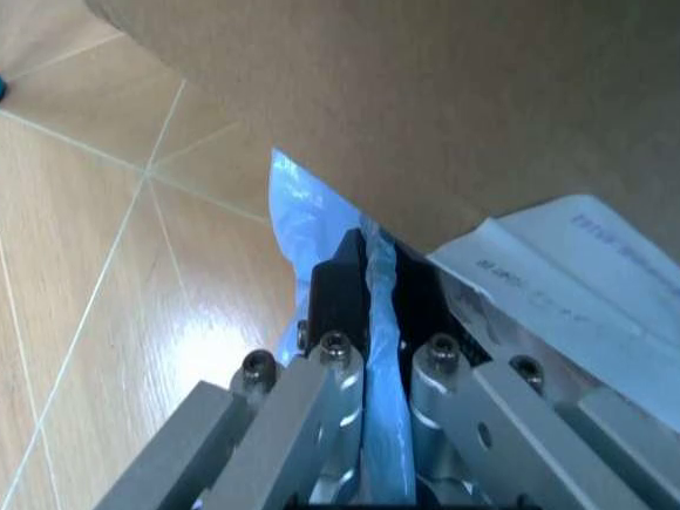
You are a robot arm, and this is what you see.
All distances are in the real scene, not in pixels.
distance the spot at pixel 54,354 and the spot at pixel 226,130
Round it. 23 cm
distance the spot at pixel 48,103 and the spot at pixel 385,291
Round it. 46 cm
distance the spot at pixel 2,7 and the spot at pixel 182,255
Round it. 31 cm
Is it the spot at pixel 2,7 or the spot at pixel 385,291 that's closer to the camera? the spot at pixel 385,291
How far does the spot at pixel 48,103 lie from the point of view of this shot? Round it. 41 cm
